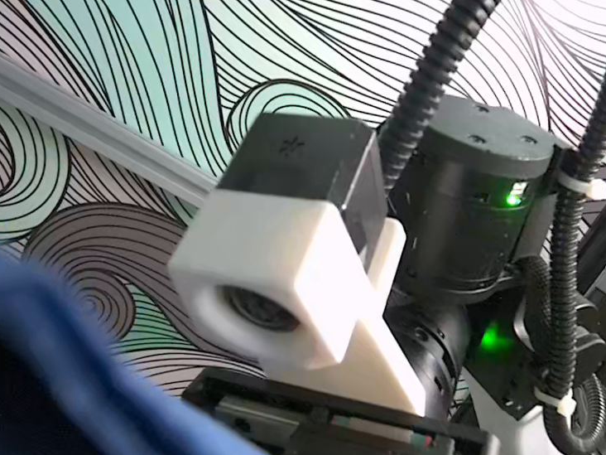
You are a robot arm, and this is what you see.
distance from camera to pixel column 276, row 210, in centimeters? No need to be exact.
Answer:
Roughly 11 centimeters.
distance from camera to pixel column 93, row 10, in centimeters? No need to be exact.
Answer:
Roughly 55 centimeters.
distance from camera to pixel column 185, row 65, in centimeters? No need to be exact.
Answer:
Roughly 57 centimeters.
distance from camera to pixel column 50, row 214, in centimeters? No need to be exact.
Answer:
Roughly 60 centimeters.
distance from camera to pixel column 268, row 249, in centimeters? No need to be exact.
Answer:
Roughly 11 centimeters.
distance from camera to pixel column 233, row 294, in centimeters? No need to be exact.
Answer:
Roughly 12 centimeters.
